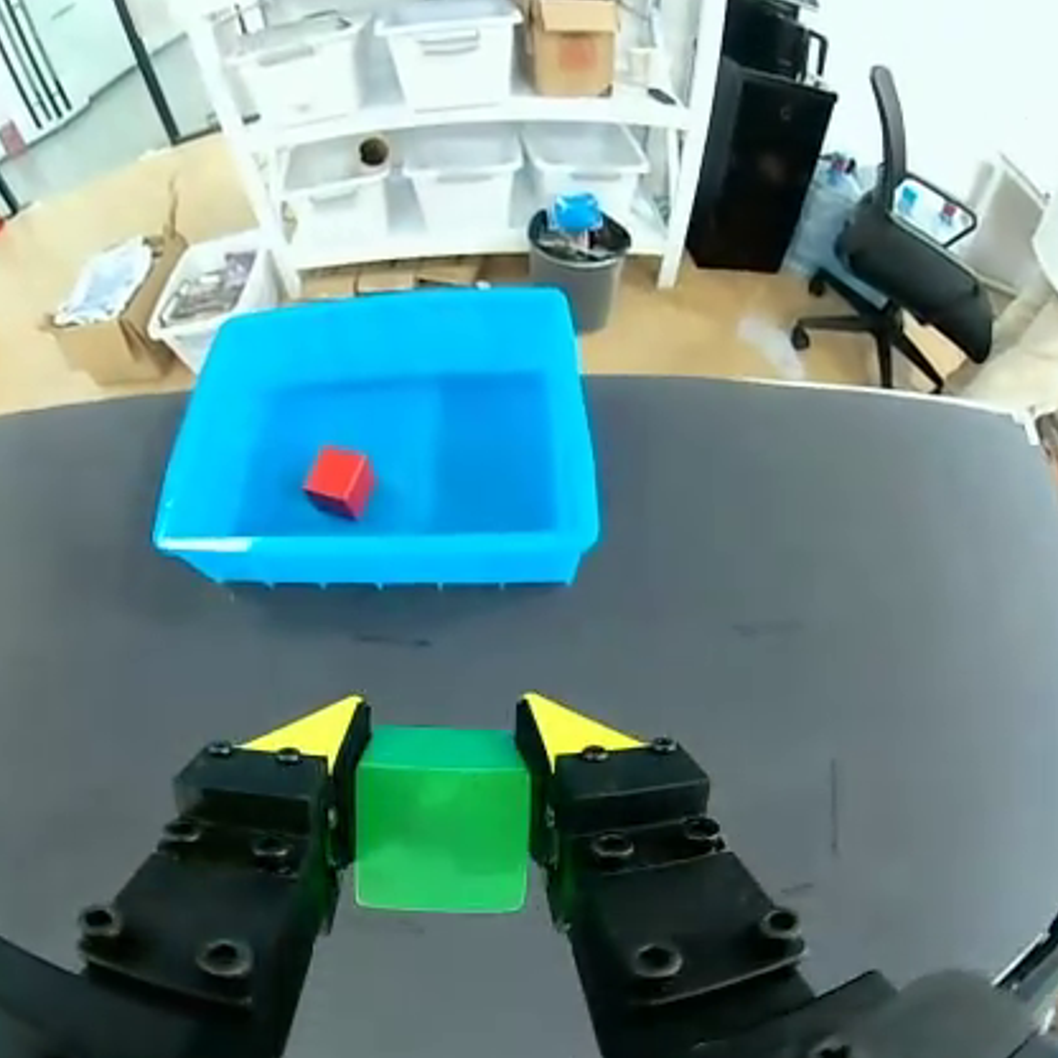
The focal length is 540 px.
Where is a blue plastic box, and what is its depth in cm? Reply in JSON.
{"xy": [453, 385], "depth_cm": 35.7}
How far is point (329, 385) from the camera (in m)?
0.365
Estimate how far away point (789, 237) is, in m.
1.275
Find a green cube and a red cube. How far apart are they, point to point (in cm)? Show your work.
Green cube: at (441, 794), depth ≈ 8.4 cm
Red cube: at (339, 481), depth ≈ 29.9 cm
Offset in the image plane ≈ 9.4 cm
Depth offset = 29.9 − 8.4 = 21.5 cm
Distance = √(offset in the image plane² + depth offset²) = √(9.4² + 21.5²) = 23.5 cm
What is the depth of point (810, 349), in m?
1.298
